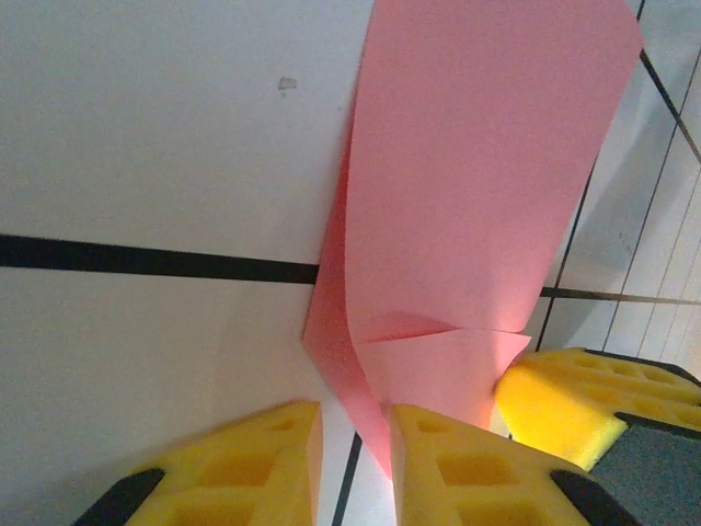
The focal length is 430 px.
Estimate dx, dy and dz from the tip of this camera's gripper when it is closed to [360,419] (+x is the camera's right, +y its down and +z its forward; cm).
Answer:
(0.2, 0.4, 1.3)

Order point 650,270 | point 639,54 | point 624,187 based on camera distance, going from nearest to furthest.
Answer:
1. point 639,54
2. point 624,187
3. point 650,270

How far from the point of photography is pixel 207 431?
0.078m

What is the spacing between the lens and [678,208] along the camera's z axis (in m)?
0.286

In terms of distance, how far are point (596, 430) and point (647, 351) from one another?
283 mm

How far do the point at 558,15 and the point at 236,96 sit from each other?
10.3 centimetres

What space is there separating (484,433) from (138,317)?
0.060 metres

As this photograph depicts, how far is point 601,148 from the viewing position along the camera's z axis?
169 mm

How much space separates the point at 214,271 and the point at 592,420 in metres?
0.115

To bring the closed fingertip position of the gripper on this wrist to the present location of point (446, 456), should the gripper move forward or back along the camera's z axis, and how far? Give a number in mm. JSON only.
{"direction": "back", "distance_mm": 24}

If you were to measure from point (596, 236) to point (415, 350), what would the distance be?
0.124 m

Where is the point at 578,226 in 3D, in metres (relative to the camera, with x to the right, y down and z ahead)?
(0.092, -0.016, 0.173)

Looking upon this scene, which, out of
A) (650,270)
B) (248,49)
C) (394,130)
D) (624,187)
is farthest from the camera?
(650,270)

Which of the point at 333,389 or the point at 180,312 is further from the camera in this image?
the point at 333,389

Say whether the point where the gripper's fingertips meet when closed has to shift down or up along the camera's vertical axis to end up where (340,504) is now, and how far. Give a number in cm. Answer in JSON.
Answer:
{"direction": "down", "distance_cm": 2.8}

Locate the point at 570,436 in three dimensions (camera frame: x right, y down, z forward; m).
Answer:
(0.066, 0.051, 0.128)

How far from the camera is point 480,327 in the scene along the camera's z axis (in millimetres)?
136

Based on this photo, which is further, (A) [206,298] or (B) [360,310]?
(B) [360,310]

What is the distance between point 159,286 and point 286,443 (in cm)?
3.3

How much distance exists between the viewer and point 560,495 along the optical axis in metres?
0.057

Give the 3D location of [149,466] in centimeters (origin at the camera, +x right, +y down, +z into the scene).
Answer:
(-3.1, 3.2, 6.8)

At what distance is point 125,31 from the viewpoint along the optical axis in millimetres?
54

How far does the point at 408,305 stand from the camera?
0.354 feet

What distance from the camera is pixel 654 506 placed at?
120 mm

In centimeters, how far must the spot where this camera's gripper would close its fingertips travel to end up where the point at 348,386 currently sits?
0.9

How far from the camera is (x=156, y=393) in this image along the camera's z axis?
0.227 ft
